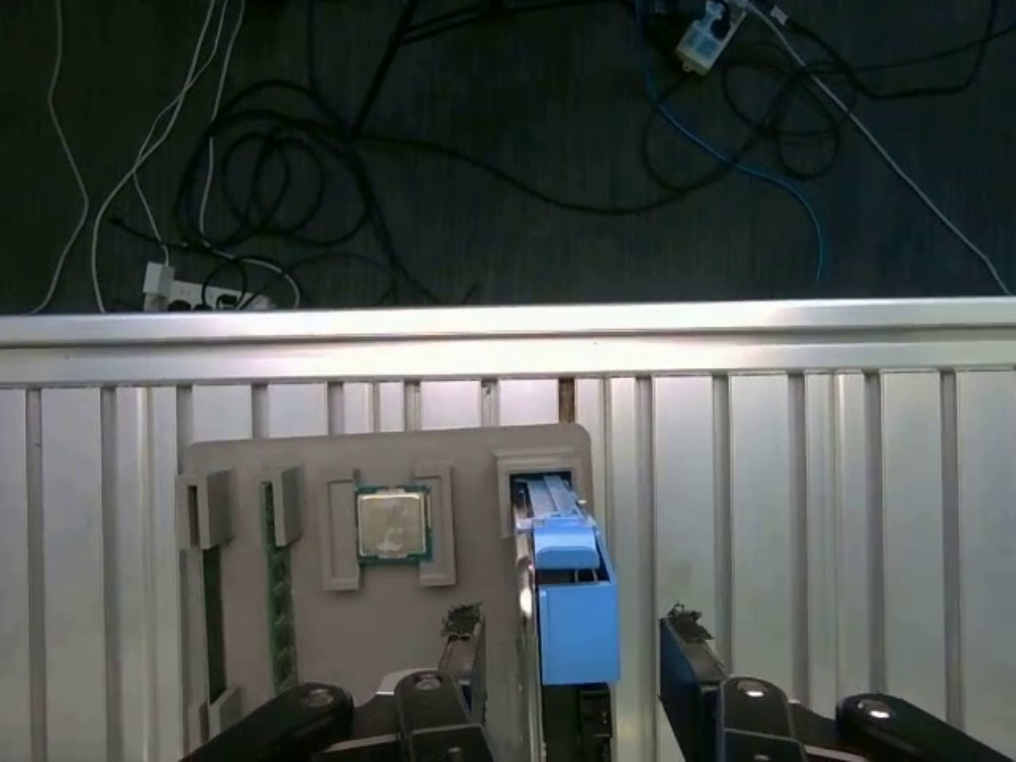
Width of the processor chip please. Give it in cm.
3.4 centimetres
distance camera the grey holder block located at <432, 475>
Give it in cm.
30.7 centimetres
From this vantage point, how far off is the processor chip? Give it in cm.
30.4 centimetres
